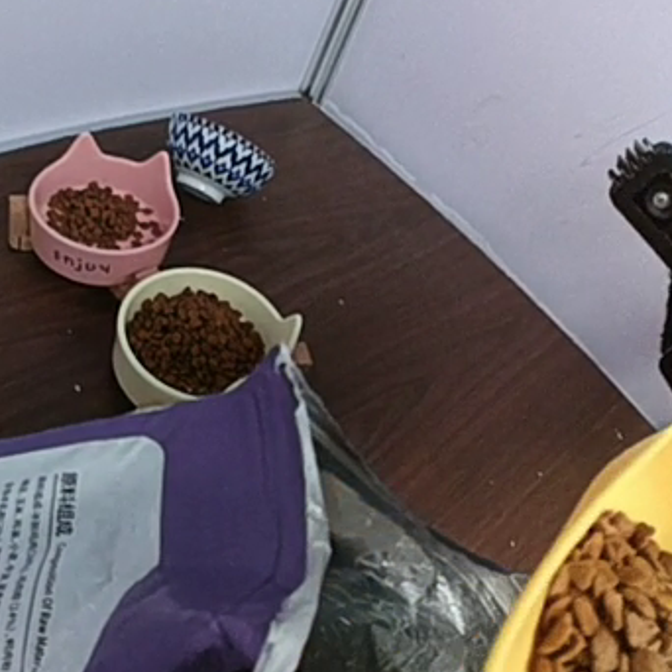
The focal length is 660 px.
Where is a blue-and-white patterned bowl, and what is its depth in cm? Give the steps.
Location: (221, 158)
Edge pixels: (168, 140), (263, 187)
Size in the image = √((263 − 168)² + (187 − 140)²) = 106 px
Actual size ≈ 10.0 cm
Distance from the camera = focal length × actual size / size in the image = 660 × 10.0 / 106 = 62.3 cm
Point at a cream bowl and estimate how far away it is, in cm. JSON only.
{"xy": [197, 340], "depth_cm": 47.5}
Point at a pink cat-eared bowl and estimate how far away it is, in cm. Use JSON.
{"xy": [103, 224], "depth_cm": 54.1}
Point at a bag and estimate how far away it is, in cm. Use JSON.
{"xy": [67, 614], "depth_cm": 13.1}
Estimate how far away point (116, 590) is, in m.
0.131
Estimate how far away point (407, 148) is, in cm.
84.9
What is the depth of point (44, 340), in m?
0.486
